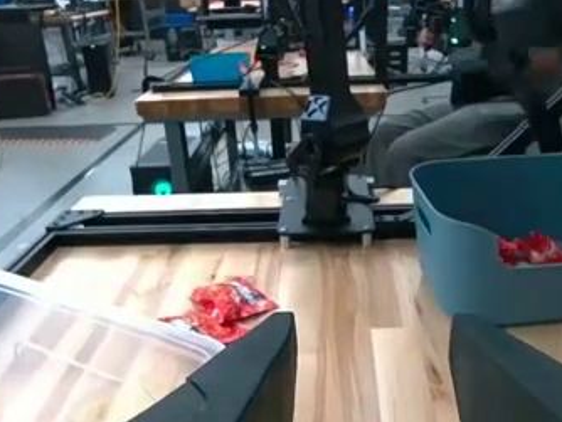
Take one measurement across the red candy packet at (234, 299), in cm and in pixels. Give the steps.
Actual size ≈ 7.1 cm
Edge pixels: (198, 309), (262, 292)
Size in the image = √((262 - 198)² + (309 - 292)²) = 66 px
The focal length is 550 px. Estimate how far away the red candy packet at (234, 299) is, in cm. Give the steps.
Distance from the camera = focal length · actual size / size in the image = 550 · 7.1 / 66 = 59.2 cm
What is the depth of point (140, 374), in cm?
31.0
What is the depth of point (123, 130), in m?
4.64
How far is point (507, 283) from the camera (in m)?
0.50
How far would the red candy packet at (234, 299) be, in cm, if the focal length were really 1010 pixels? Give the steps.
Distance from the camera = focal length · actual size / size in the image = 1010 · 7.1 / 66 = 108.7 cm
